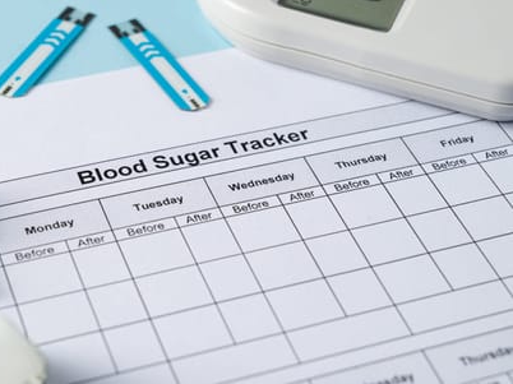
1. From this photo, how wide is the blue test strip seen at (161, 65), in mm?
Approximately 7 millimeters.
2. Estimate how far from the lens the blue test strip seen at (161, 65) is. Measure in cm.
Approximately 31.8 centimeters.
